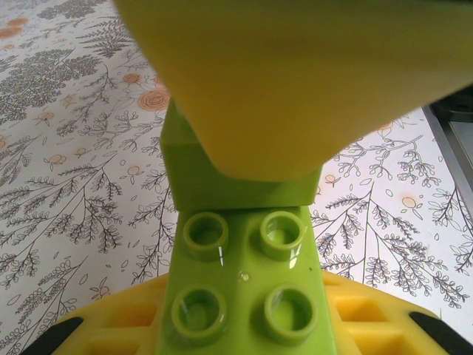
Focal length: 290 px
Measure the gap from the fingertips to the lime-green square plastic brick at x=245, y=292.
A) 4.1cm B) 7.6cm
A
